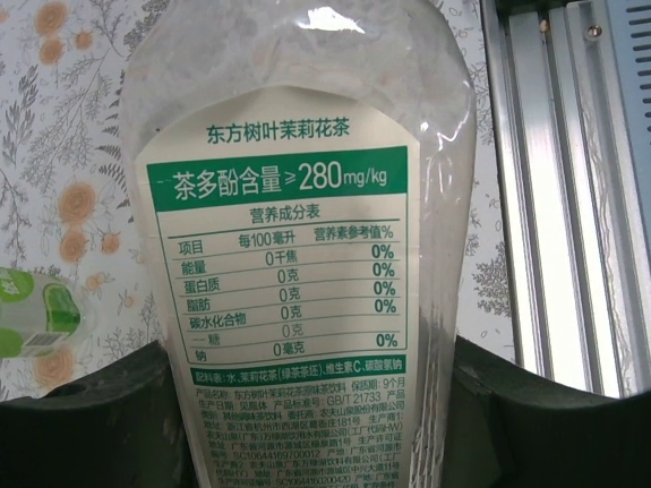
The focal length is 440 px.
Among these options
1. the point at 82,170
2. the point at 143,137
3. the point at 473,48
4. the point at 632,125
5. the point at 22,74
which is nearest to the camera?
the point at 143,137

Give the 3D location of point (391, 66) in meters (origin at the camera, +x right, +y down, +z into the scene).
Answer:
(0.010, -0.027, 0.068)

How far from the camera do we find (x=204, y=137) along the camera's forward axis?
0.065 meters

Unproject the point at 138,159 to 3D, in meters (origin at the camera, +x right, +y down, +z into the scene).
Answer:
(-0.027, -0.012, 0.064)

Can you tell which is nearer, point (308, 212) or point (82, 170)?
point (308, 212)

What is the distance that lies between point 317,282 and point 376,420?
0.093 ft

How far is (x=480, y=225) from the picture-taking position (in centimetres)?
33.5

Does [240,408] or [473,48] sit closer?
[240,408]

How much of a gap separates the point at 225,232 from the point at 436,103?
0.039 meters

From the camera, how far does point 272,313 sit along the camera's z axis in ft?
0.238

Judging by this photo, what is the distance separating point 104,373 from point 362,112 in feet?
0.215

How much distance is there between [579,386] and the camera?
0.987ft

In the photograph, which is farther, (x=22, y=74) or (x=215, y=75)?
(x=22, y=74)

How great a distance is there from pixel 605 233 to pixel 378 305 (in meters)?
0.309

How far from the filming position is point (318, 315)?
0.241 feet

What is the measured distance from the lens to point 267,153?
0.067 m

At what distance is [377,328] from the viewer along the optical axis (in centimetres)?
7.5

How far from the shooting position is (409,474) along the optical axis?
0.280 ft

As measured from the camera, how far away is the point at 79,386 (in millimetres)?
73

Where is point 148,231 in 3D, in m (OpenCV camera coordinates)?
(-0.027, -0.002, 0.068)

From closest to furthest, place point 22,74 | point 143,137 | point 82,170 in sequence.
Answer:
point 143,137, point 82,170, point 22,74

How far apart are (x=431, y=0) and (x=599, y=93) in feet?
0.508

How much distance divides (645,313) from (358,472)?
12.00 inches
